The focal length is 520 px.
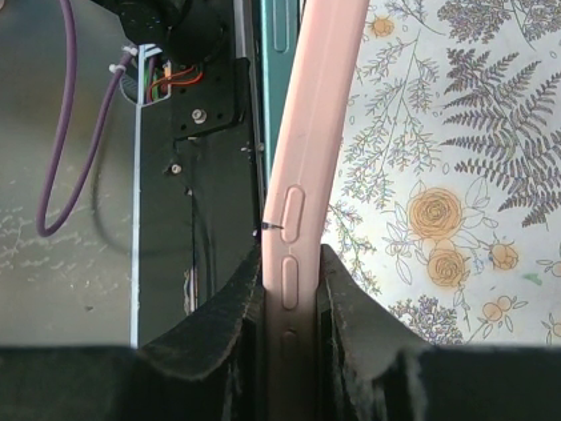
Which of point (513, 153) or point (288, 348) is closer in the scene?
point (288, 348)

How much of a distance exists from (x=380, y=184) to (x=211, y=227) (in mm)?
154

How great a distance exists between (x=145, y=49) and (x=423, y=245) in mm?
367

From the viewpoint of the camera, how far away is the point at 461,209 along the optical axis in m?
0.378

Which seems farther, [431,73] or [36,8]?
[36,8]

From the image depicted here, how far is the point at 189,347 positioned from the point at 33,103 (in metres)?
0.622

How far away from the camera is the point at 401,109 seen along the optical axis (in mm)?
418

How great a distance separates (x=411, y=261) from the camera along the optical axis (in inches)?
15.11

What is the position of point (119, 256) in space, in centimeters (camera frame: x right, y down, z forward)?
(-15.2, 4.3, 49.7)

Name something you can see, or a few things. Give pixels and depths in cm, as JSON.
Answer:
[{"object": "pink phone case", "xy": [325, 92], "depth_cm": 9.9}]

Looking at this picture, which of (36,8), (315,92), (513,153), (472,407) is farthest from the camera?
(36,8)

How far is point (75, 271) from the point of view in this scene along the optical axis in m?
0.516

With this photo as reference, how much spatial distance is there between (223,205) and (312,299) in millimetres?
361

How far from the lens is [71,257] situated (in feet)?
1.714

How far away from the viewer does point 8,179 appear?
0.597m

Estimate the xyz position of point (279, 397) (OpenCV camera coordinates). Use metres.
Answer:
(0.000, 0.039, 0.110)

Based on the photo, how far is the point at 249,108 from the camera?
0.481 metres

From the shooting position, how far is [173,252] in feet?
1.548
